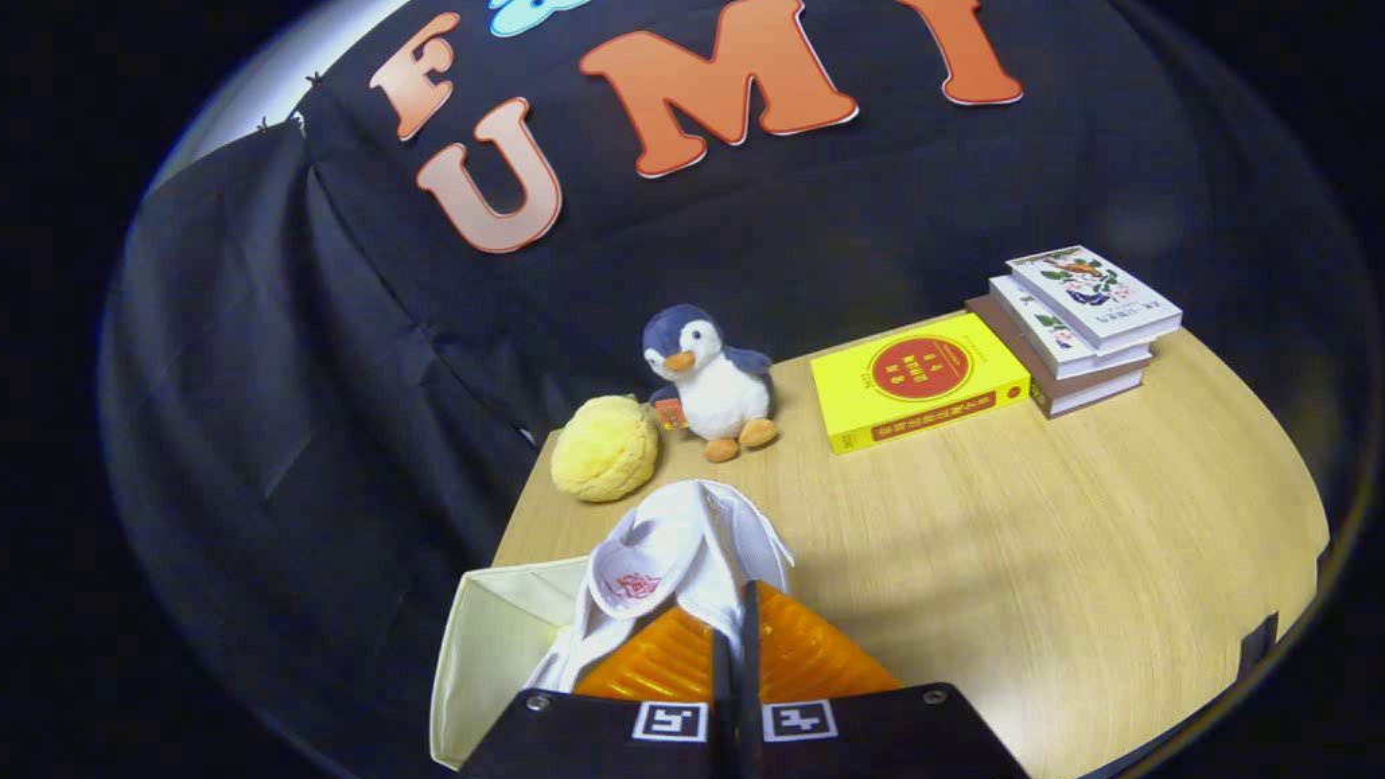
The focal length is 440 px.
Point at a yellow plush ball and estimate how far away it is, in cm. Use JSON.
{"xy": [609, 443], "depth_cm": 54.9}
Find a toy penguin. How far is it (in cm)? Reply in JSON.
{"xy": [723, 389], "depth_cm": 55.0}
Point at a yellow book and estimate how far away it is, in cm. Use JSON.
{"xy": [909, 382], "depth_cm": 51.0}
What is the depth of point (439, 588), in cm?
78.0
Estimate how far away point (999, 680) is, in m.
0.234
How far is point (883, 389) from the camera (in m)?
0.518
